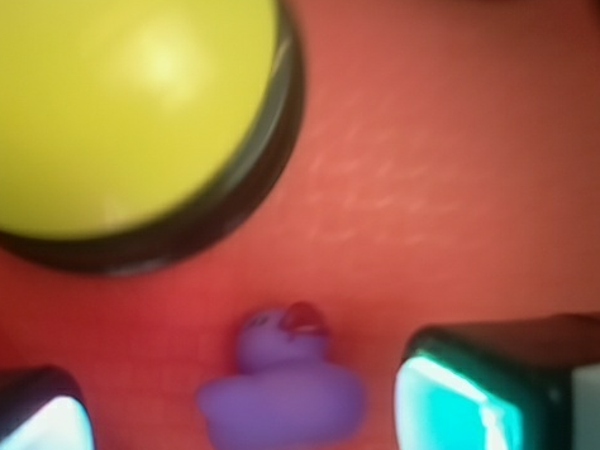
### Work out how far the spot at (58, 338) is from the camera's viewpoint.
Somewhere near 9.0 centimetres.

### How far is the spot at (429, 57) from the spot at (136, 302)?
About 9.9 centimetres.

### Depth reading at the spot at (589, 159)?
The depth is 12.4 centimetres.

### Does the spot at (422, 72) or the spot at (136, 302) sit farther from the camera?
The spot at (422, 72) lies farther out.

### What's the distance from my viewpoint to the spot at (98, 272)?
Maybe 9.0 centimetres.

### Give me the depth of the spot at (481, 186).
11.6 centimetres.

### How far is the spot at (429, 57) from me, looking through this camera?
Approximately 11.5 centimetres.

